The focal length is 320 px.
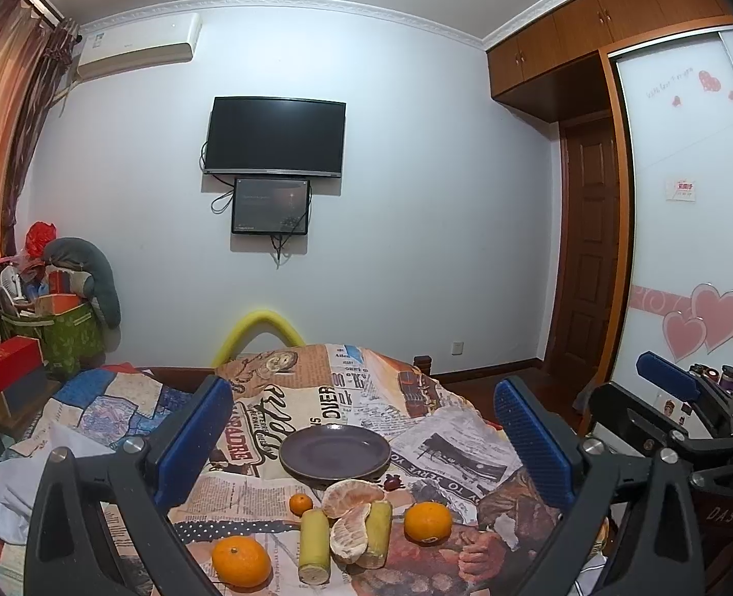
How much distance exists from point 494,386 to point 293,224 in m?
1.724

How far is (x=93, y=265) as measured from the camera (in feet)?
3.898

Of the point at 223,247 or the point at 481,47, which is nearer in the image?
the point at 223,247

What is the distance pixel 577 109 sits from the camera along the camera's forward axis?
1603 millimetres

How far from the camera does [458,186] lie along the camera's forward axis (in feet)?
6.135

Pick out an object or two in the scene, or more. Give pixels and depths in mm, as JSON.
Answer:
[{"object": "smaller screen", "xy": [270, 205], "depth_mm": 1497}, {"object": "purple plate", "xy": [335, 453], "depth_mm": 520}, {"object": "dark wall-mounted television", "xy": [275, 136], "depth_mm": 1432}]

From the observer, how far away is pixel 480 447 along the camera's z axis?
0.552 meters

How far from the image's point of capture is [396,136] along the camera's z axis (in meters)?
1.689

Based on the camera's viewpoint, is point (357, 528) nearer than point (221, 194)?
Yes

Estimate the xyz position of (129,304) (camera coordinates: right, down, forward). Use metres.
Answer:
(-1.336, 0.049, 1.415)

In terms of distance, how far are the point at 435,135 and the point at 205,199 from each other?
55.72 inches

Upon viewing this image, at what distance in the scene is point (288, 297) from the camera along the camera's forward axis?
1696 millimetres

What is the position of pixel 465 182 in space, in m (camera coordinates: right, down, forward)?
(0.644, -0.748, 1.879)

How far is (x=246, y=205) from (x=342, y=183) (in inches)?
21.36

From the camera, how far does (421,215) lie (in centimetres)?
183.1

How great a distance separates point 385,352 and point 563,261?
1.539m

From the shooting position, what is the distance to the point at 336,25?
1.426m

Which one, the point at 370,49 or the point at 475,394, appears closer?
the point at 370,49
